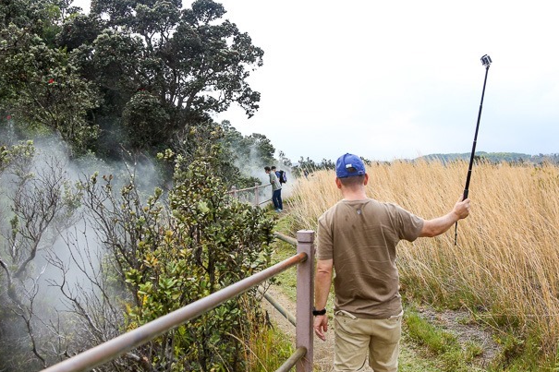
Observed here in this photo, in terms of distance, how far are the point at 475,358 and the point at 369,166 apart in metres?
7.98

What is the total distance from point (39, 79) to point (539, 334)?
16.3 meters

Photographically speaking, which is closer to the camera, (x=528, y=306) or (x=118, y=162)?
(x=528, y=306)

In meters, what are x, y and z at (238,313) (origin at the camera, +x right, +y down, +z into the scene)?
(-0.32, 0.99, 3.76)

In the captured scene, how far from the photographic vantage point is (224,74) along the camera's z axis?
22.8 m

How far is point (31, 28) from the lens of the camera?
16.1 metres

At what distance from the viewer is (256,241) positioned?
432 cm

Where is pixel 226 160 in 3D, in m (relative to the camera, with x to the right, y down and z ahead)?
(-2.13, -1.05, 19.30)

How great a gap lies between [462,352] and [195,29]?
21.3m

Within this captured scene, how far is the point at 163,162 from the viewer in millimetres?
21046

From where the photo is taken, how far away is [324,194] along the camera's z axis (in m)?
11.1

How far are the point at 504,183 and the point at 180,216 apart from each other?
514cm

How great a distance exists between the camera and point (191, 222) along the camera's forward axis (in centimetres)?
415

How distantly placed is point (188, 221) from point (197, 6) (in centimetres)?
2196

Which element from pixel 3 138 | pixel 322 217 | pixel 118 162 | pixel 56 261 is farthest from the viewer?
pixel 118 162

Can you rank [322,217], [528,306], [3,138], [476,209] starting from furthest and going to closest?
[3,138] > [476,209] > [528,306] > [322,217]

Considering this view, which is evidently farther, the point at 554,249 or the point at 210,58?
the point at 210,58

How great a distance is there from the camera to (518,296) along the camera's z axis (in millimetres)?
4465

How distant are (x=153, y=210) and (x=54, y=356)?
7.16 meters

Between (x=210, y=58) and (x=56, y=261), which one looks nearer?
(x=56, y=261)

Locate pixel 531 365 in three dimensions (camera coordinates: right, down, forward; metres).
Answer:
(1.96, 1.39, 3.87)

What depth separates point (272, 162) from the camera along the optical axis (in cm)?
2748

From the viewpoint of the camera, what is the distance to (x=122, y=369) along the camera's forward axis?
14.5 ft
